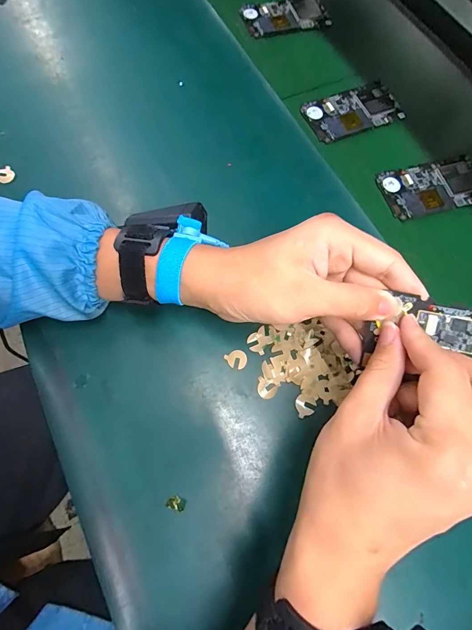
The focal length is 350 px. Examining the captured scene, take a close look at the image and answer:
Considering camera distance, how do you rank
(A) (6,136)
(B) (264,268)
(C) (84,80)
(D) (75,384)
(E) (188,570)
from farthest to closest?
(C) (84,80), (A) (6,136), (D) (75,384), (E) (188,570), (B) (264,268)

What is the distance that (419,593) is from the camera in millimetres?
278

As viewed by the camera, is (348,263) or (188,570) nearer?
(348,263)

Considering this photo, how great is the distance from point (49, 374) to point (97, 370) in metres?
0.040

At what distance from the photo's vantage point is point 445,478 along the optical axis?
0.161 m

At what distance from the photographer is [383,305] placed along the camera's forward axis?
0.225 metres

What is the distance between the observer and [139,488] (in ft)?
0.928

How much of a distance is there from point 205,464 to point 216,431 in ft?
0.088

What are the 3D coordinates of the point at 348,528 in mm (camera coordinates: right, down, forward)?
(57, 109, 188)

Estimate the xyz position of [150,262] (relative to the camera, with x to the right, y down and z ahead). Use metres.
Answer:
(-0.062, -0.039, 0.250)

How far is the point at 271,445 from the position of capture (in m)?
0.298

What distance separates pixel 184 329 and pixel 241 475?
0.427ft

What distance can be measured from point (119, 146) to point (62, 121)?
0.270 ft

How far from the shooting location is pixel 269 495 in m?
0.286

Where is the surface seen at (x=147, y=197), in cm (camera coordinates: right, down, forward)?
(-9.6, -12.8, 36.7)

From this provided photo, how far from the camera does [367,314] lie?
223 mm

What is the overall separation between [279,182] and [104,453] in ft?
1.039

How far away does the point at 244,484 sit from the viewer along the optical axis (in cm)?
28.9

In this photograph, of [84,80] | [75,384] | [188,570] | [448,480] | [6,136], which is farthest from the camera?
[84,80]

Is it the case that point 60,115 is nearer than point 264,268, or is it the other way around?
point 264,268

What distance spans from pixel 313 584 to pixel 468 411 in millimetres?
118

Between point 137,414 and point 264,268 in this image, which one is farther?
point 137,414

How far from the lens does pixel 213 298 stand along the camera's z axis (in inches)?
9.51
